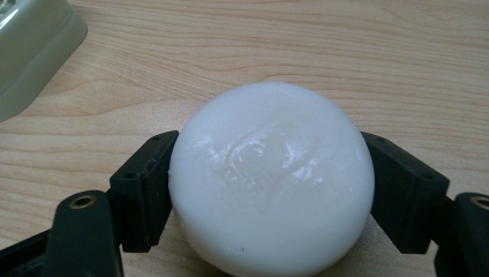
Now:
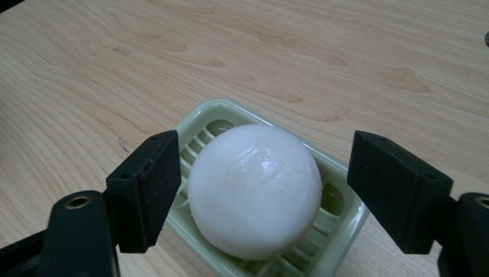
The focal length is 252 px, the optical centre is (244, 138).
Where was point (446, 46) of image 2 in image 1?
out of view
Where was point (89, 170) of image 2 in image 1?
out of view
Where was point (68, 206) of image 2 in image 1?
on the gripper
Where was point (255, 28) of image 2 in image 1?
out of view
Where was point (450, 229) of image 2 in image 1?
on the gripper
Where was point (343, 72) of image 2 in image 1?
out of view
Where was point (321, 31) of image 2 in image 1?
out of view
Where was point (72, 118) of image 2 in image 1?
out of view
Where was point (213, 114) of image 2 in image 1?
out of view
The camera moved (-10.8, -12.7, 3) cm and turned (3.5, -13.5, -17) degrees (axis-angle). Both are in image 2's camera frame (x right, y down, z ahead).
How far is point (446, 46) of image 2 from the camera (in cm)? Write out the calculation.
Match in image 1: out of view, so can't triangulate
Depth by eye ≈ 22.1 cm
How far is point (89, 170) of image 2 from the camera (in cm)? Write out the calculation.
Match in image 1: out of view, so can't triangulate
Depth by eye ≈ 19.3 cm
